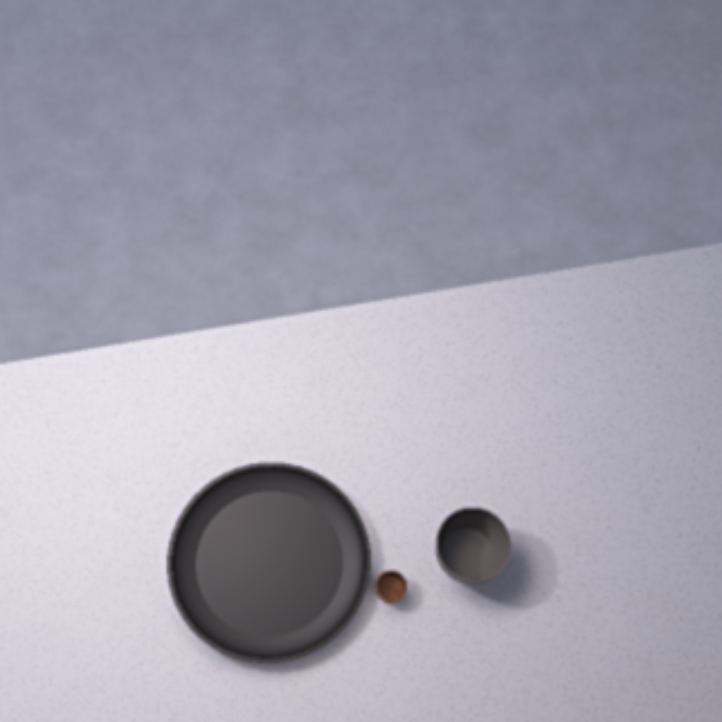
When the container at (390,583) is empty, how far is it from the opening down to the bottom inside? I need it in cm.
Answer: 1.5 centimetres
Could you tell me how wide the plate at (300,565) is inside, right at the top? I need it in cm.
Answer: 18.3 centimetres
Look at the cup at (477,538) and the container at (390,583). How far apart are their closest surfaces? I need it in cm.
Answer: 3.4 centimetres
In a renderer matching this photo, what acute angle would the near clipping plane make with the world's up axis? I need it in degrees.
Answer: 68°
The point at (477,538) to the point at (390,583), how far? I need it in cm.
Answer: 9.7 centimetres
